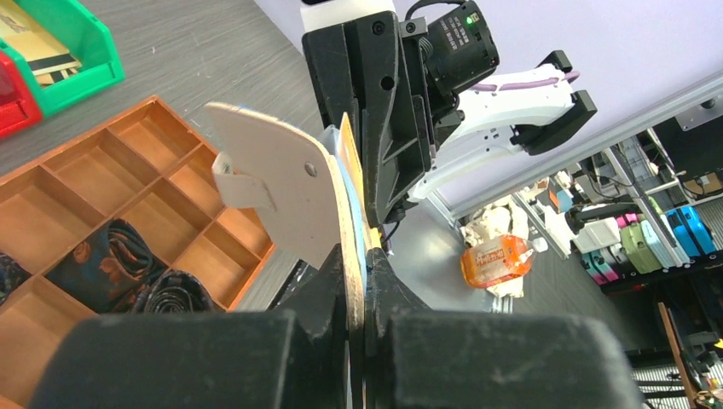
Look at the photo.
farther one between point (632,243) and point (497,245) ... point (632,243)
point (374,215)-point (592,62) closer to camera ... point (374,215)
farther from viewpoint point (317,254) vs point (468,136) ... point (468,136)
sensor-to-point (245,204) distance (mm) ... 184
